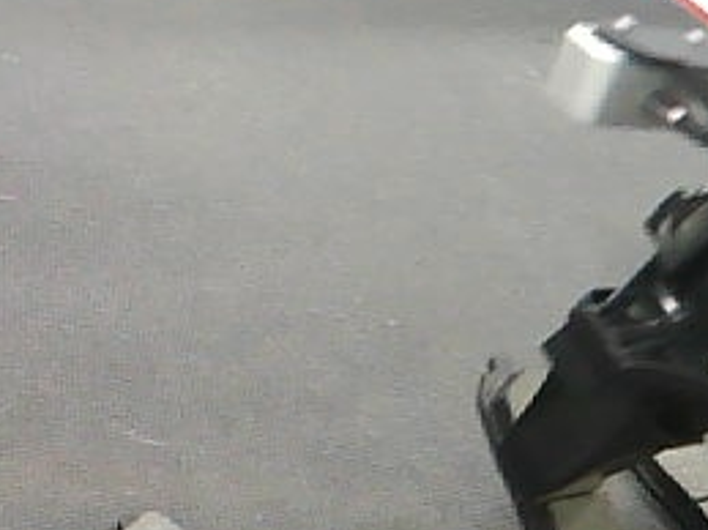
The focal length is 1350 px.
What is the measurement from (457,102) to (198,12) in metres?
0.158

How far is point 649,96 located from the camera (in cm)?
36.6

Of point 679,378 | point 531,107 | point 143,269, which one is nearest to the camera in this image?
point 679,378

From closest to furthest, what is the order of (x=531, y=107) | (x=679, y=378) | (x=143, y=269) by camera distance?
(x=679, y=378)
(x=143, y=269)
(x=531, y=107)

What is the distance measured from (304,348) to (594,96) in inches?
8.84

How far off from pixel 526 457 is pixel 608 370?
62mm

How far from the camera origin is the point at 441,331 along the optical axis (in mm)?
591

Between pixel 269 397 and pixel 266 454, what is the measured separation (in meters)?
0.033

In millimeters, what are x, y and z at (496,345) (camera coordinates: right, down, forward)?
(63, 36, 592)

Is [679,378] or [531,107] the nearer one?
[679,378]

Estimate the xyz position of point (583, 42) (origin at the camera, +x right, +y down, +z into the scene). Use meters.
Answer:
(0.061, -0.059, 0.359)

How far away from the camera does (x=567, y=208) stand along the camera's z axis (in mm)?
719

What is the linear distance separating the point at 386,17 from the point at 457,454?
1.337ft

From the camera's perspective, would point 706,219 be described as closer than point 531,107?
Yes

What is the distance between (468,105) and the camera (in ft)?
2.591

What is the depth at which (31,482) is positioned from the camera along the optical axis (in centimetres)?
44.9

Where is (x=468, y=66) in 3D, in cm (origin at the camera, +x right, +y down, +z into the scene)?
(7.1, -12.1, 83.5)

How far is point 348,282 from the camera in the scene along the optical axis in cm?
60.0

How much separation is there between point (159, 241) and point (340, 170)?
12.9cm

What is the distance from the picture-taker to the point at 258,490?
476mm

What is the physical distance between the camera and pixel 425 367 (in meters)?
0.566

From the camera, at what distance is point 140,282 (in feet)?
1.821
